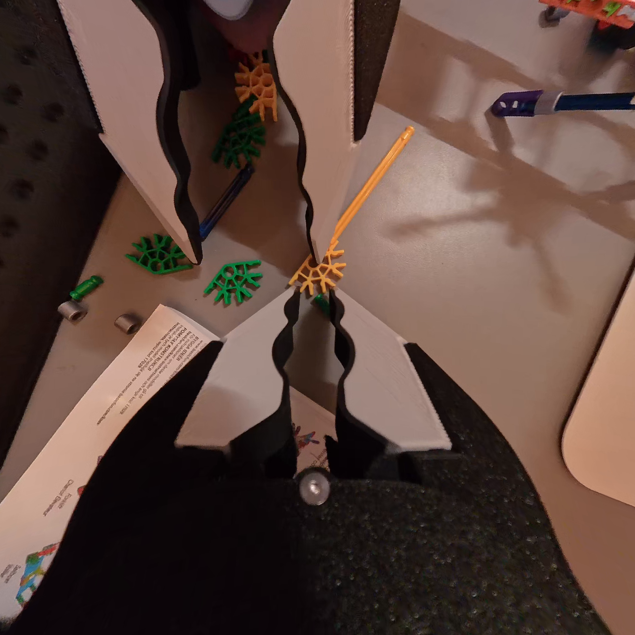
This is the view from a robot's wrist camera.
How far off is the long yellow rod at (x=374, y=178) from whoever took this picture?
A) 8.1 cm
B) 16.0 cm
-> B) 16.0 cm
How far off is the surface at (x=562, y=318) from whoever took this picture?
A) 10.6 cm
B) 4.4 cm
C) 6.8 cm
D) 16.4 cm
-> D) 16.4 cm
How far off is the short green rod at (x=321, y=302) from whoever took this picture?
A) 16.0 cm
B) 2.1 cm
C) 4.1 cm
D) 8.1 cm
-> A) 16.0 cm
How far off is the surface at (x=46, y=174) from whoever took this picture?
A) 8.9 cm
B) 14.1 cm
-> B) 14.1 cm
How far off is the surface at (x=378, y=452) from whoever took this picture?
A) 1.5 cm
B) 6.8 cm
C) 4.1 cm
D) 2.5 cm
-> B) 6.8 cm
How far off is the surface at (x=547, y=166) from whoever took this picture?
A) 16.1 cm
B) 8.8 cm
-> A) 16.1 cm
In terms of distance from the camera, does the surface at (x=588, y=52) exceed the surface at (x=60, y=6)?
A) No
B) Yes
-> B) Yes
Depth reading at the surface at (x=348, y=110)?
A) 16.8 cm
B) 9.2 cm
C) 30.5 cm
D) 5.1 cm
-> B) 9.2 cm
